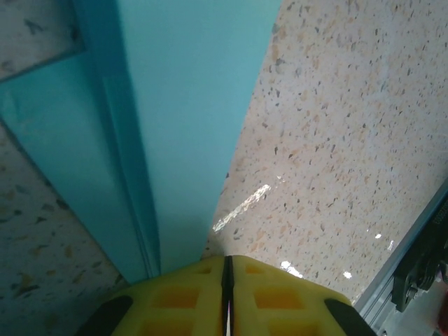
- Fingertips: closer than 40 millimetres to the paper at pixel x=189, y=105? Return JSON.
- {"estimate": false}
